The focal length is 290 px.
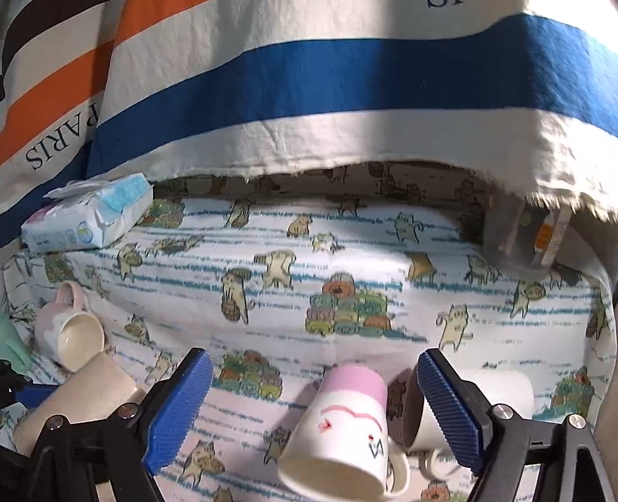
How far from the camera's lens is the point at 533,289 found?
0.674 ft

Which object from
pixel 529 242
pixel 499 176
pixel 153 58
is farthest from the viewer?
pixel 153 58

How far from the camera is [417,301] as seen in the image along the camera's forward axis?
227 mm

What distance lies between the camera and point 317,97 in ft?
0.684

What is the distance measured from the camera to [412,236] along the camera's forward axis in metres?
0.279

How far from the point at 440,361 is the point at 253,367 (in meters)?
0.243

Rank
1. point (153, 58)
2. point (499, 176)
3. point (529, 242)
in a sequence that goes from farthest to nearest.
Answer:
point (153, 58) > point (529, 242) > point (499, 176)

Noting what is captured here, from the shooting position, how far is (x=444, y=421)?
7.5 centimetres

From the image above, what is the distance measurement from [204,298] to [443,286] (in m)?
0.214

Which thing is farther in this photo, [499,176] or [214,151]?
[214,151]

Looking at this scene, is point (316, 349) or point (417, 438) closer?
point (417, 438)

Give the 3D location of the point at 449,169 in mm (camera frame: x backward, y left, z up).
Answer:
(-332, -178, 107)

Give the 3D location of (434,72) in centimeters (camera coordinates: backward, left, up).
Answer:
(-18.7, -10.0, 14.7)

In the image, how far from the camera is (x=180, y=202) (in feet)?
1.148

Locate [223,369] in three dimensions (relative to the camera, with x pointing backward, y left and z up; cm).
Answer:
(-30.1, 9.9, -13.3)

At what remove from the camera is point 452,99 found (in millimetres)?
189

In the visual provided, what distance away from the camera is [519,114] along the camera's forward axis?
0.126 meters

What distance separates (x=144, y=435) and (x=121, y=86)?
33.1cm

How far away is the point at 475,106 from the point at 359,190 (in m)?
0.196

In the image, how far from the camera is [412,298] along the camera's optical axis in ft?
0.745

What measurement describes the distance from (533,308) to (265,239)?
10.62 inches

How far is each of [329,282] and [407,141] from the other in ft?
0.449

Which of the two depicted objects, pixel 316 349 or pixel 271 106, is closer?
pixel 271 106
